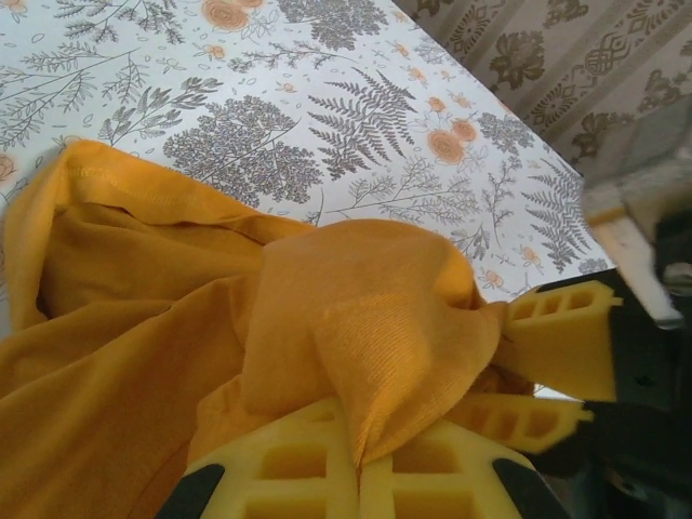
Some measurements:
- Tell me if point (x=329, y=168) is nearer to the camera than 0.2 meters.
= no
- Range to the cloth near (x=368, y=314), in metres? No need to be exact. Leave out the unit.
= 0.09
- Given 0.04 meters, is point (x=418, y=444) nearer the camera than that?
= no
